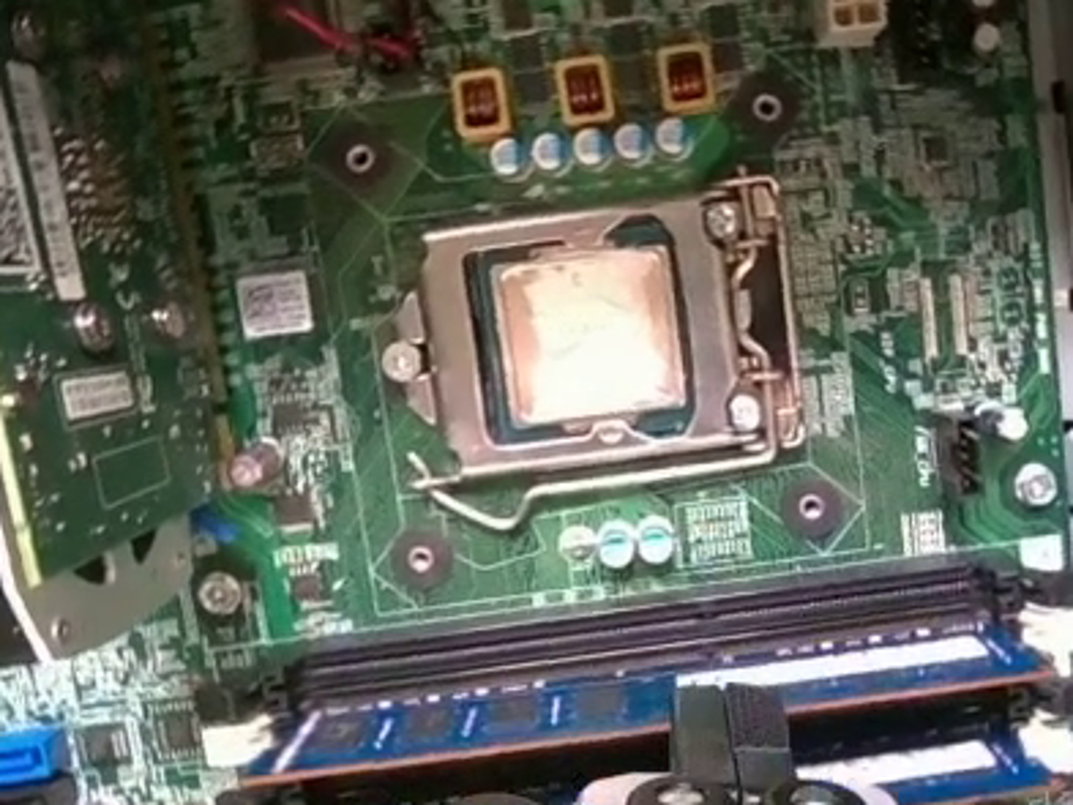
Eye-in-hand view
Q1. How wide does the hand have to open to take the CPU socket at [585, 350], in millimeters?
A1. Probably around 51 mm.

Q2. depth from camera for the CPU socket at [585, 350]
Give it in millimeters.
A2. Depth: 197 mm.

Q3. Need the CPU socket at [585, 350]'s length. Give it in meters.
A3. Roughly 0.073 m at its longest.

